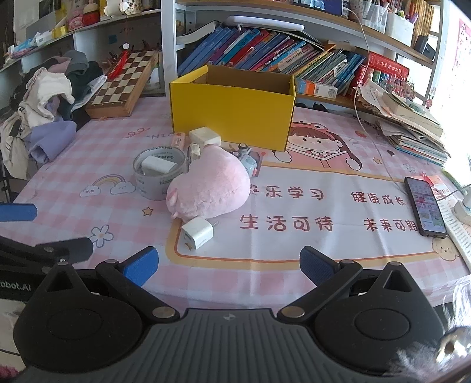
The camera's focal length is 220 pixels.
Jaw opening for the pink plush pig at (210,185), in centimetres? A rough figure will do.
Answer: About 10 centimetres
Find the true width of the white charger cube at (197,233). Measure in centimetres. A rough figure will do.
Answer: About 4 centimetres
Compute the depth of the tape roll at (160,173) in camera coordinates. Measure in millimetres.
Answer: About 300 millimetres
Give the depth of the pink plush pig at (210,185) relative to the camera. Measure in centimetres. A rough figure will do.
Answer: About 24 centimetres
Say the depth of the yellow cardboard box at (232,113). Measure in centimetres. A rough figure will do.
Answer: About 38 centimetres
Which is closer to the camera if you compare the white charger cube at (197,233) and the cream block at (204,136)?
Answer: The white charger cube
